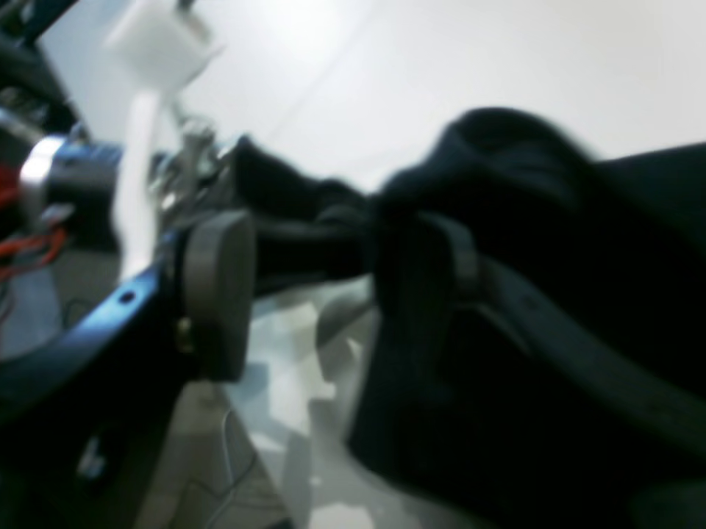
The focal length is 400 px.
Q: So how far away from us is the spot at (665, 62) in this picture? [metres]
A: Somewhere near 0.181 metres.
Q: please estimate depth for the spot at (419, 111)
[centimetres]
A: The depth is 22.7 centimetres.
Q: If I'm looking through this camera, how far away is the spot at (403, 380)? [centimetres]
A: Looks like 19.3 centimetres.
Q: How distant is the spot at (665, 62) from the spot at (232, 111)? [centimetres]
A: 25.1 centimetres or so.
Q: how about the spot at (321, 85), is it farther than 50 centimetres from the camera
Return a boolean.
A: false
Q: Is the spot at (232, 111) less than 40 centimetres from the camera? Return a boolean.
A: true
